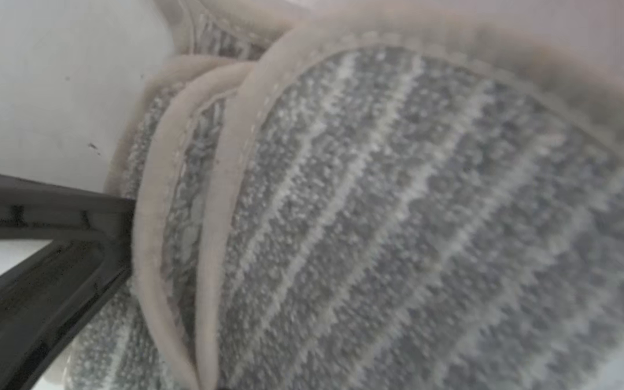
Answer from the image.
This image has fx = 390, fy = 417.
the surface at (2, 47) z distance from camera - 0.089 m
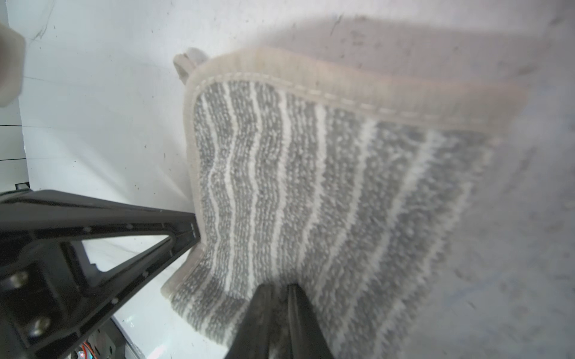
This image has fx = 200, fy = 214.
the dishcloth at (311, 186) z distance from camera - 0.082 m
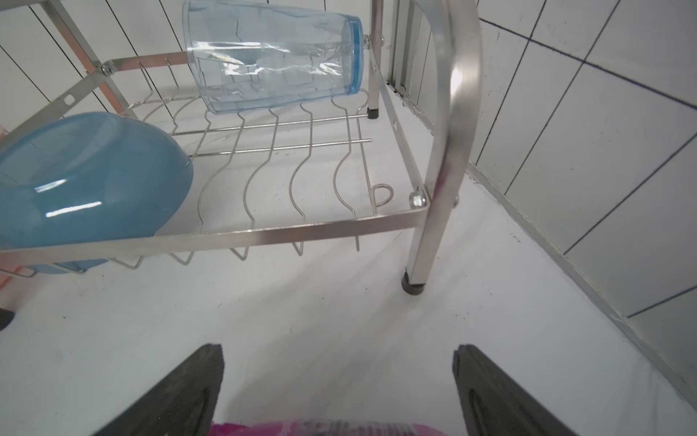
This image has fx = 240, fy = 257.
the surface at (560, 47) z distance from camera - 0.199 m
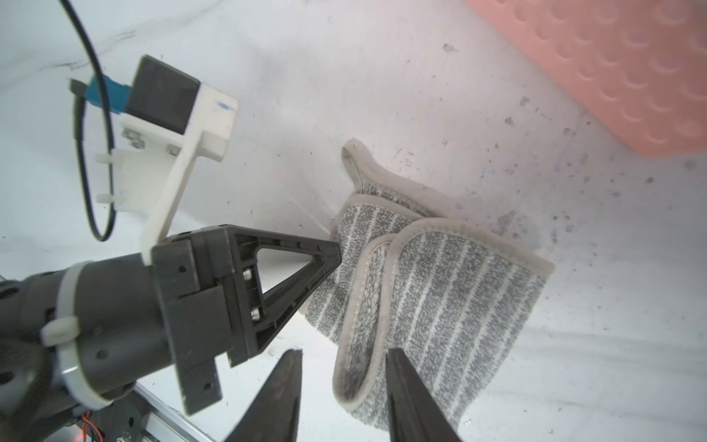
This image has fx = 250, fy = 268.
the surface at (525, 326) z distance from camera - 0.163 m
